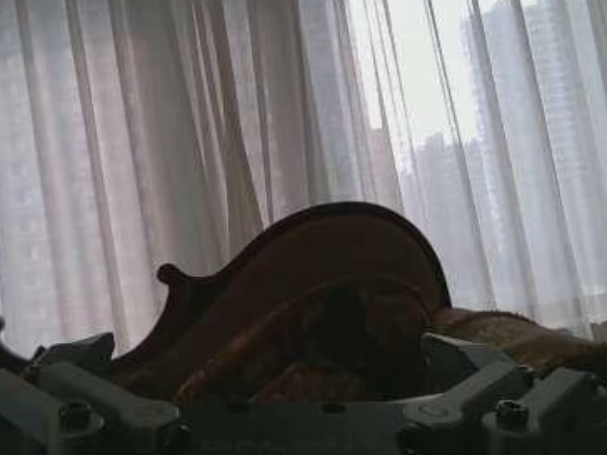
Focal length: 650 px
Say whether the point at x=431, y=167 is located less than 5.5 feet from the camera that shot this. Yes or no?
No.

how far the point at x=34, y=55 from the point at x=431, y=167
5.3 feet.

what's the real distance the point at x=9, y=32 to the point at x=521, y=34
6.7 feet.

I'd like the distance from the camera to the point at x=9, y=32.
8.0 feet.

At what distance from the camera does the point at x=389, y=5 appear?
8.5 feet.

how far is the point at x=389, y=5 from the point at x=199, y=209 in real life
3.6 feet.

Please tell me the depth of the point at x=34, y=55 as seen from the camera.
8.0 feet.

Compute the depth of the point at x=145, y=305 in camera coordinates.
8.1 feet.

